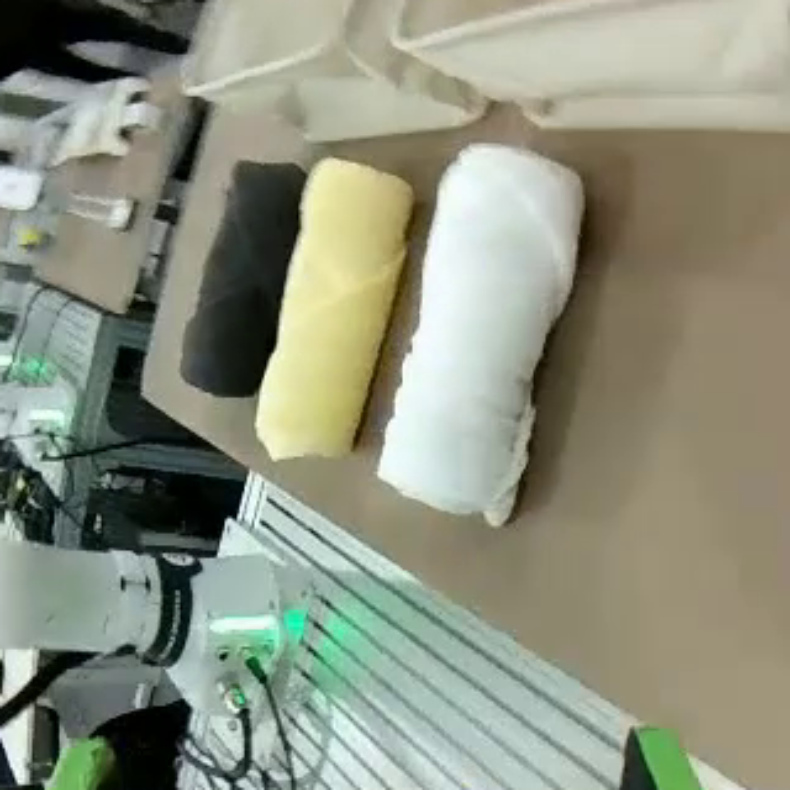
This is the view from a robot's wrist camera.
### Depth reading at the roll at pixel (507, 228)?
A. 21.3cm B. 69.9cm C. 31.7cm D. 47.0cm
D

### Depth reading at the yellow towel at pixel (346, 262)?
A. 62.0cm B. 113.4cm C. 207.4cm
A

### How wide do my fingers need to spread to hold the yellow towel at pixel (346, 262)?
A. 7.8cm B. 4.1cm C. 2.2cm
A

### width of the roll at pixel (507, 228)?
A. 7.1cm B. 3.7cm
A

